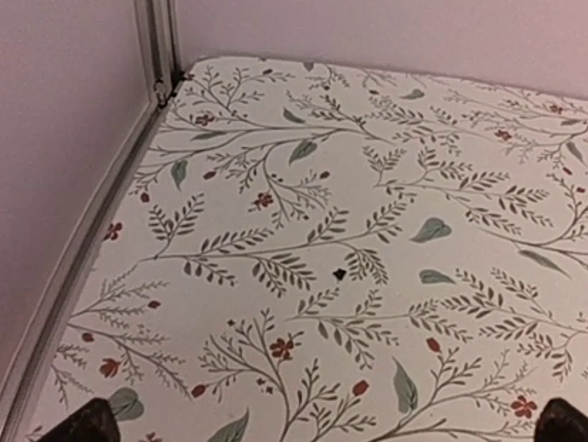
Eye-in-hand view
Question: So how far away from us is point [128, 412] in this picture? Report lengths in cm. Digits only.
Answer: 23.3

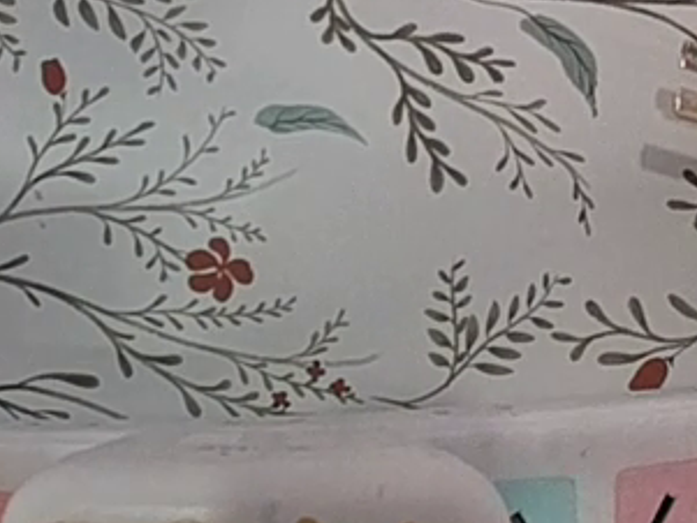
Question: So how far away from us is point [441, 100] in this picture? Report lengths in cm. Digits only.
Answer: 17.9

